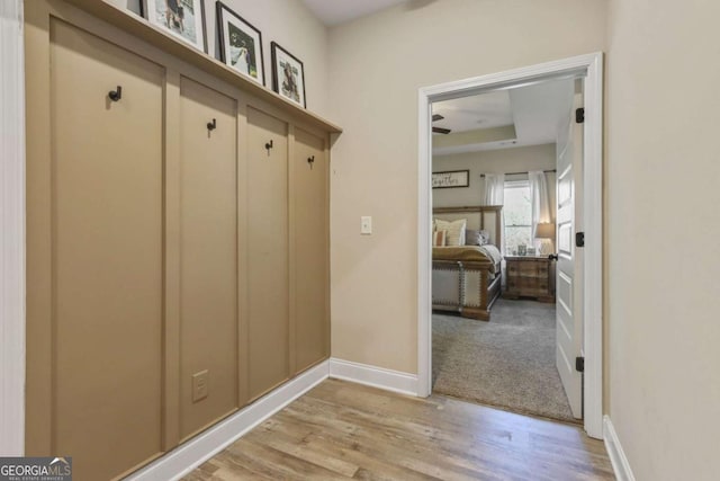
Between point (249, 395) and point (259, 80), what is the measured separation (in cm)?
173

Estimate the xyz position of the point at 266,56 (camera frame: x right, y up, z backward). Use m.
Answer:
(-0.55, 1.08, -1.96)

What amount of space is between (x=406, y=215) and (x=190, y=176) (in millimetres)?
1275

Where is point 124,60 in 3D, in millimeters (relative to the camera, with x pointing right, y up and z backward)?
(-879, 672, -1242)

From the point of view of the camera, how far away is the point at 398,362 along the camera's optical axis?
2.22m

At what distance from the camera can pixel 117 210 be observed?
122 cm

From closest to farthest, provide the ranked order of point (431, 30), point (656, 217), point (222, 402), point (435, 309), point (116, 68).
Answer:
point (656, 217) < point (116, 68) < point (222, 402) < point (431, 30) < point (435, 309)

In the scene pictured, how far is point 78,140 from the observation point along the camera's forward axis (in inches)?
43.8

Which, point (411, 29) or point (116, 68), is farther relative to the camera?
point (411, 29)

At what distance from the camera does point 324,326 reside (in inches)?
96.0

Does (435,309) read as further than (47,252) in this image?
Yes

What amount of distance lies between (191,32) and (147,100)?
44cm

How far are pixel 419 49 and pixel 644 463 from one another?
231 cm

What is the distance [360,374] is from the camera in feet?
7.72

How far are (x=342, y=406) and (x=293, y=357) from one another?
1.38ft

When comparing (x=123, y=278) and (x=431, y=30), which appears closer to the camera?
(x=123, y=278)

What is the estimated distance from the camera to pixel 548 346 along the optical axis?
10.1 feet

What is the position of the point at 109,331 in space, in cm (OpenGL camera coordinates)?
(-91, -33, -121)

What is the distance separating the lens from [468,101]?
4.14 m

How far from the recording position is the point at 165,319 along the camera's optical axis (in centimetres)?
138

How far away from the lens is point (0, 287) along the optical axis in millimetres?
917

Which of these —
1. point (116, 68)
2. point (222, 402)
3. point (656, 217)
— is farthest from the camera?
point (222, 402)

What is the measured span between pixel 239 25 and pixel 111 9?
78 centimetres
